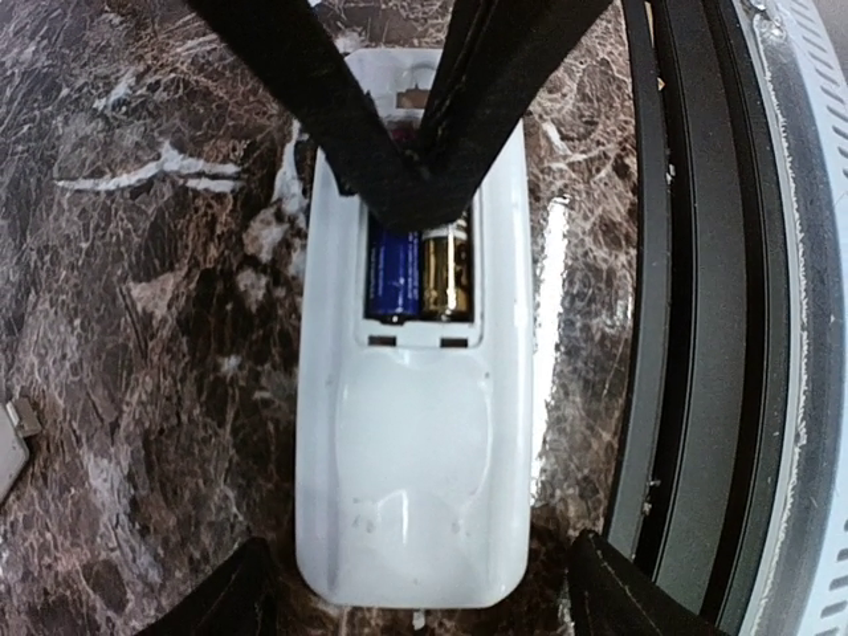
1. how far till the fingertips are even with the gold battery at x=445, y=245
around 27 millimetres
2. Is the robot's tool lined up with the gold battery at x=445, y=245, allowing 30 millimetres of error? Yes or no?
no
